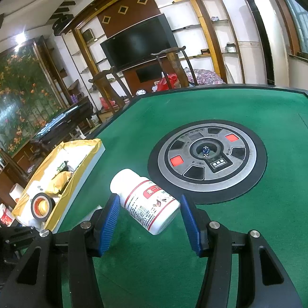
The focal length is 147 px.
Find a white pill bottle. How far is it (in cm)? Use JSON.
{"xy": [145, 199], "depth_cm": 10.6}
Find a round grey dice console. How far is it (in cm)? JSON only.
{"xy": [206, 161], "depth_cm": 23.6}
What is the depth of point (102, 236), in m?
0.067
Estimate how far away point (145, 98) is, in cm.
68.1
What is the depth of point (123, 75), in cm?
227.9
